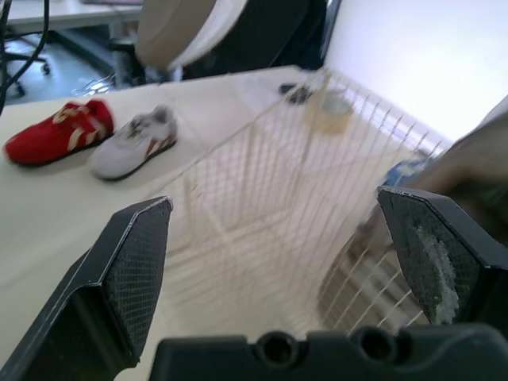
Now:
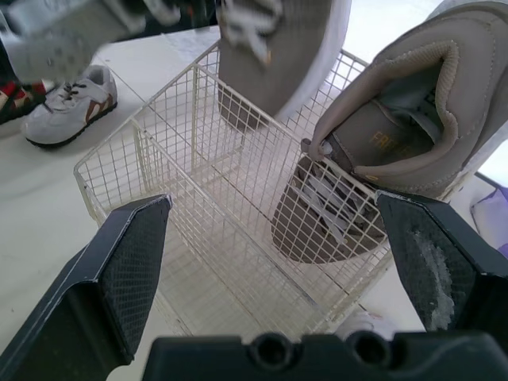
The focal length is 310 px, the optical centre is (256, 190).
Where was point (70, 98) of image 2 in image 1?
[133, 136]
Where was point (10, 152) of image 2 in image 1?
[75, 181]
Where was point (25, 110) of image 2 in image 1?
[93, 143]
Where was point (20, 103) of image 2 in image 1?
[90, 137]
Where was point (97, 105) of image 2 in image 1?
[157, 143]
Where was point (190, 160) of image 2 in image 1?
[237, 207]
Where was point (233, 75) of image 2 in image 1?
moved
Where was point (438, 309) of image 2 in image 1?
on the gripper
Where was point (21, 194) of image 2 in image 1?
[77, 224]
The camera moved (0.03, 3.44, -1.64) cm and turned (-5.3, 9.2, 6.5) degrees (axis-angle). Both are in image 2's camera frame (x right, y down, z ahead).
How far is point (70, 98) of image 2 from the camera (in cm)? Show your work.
Match in image 1: (133, 136)
Lens distortion: small
Corrected for the turn = (133, 136) rotated by (5.3, -9.2, -6.5) degrees = (60, 119)
Parallax in y = 119 - 98 = 21 px
Pixels from centre = 119 - 190 = -71 px
Depth = (focal length × move down - pixels from centre × move ahead) / parallax = (310 × 3.44 - (-71) × (-1.64)) / 21 = (1066.4 - 116.44) / 21 = 949.96 / 21 = 45.2 cm
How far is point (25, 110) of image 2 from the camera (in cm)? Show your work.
Match in image 1: (93, 143)
Lens distortion: small
Corrected for the turn = (93, 143) rotated by (5.3, -9.2, -6.5) degrees = (13, 131)
Parallax in y = 131 - 110 = 21 px
Pixels from centre = 131 - 190 = -59 px
Depth = (focal length × move down - pixels from centre × move ahead) / parallax = (310 × 3.44 - (-59) × (-1.64)) / 21 = (1066.4 - 96.76) / 21 = 969.64 / 21 = 46.2 cm
